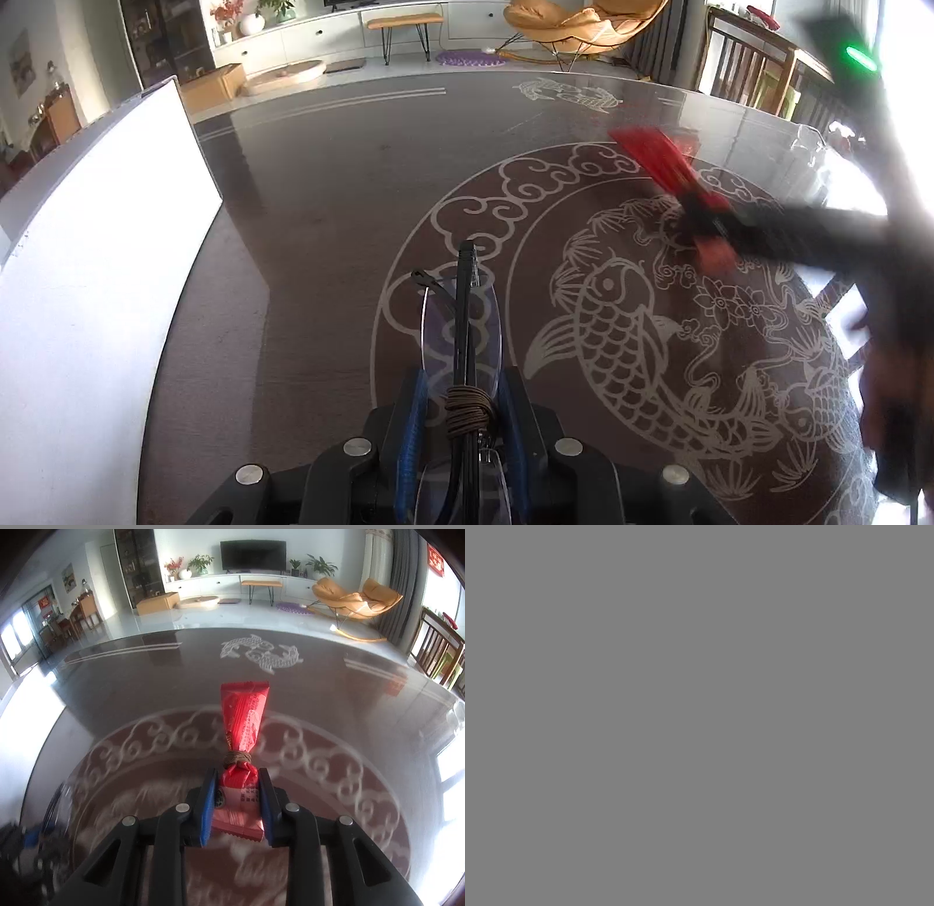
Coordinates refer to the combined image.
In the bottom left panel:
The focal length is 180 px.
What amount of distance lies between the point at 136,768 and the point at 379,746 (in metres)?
0.245

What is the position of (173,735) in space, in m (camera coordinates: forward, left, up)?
(0.166, 0.059, -0.007)

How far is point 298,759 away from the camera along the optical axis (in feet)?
0.473

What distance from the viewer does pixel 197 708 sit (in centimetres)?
18.4

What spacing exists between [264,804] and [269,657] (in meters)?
0.203

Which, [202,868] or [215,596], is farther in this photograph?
[215,596]

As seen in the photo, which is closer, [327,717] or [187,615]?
[327,717]

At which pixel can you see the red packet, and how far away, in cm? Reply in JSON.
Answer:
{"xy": [242, 729], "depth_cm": 13.0}

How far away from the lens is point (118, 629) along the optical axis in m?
1.994

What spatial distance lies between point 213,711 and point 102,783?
0.138 m

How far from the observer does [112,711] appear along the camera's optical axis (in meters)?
0.193

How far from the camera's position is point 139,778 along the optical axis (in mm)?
140

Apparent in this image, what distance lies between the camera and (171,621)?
5.793ft

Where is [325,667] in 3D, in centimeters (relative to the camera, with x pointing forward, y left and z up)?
(21.6, -12.5, 8.4)

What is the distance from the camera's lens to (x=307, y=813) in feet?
0.231

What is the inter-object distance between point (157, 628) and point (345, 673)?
2.114 meters

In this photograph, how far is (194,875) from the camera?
9.4 centimetres

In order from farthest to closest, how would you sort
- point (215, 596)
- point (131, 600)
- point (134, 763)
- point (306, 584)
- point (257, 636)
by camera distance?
point (131, 600) → point (215, 596) → point (306, 584) → point (257, 636) → point (134, 763)
